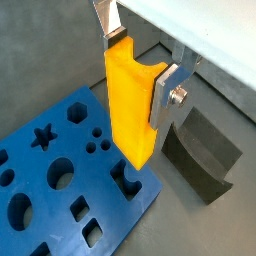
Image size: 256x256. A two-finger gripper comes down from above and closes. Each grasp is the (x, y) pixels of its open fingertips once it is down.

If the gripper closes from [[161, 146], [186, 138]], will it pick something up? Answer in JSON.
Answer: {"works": true}

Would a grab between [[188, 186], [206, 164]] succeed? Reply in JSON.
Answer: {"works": true}

